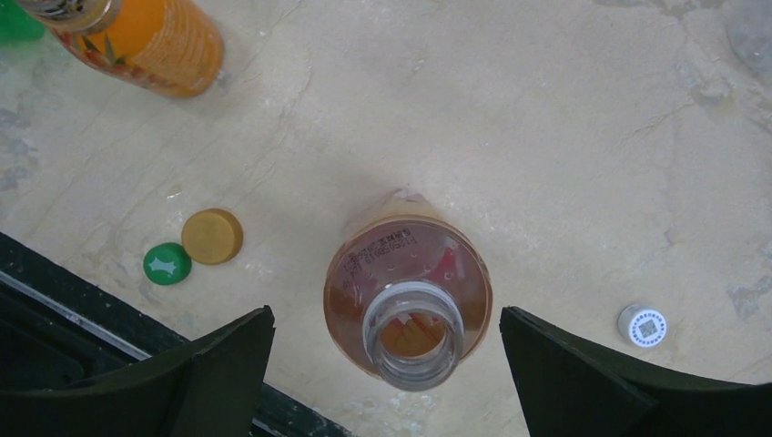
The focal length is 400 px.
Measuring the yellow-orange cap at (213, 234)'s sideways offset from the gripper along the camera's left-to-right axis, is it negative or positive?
Negative

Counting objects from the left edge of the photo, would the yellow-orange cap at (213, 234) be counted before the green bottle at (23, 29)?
No

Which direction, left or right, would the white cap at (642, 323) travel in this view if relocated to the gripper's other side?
Left

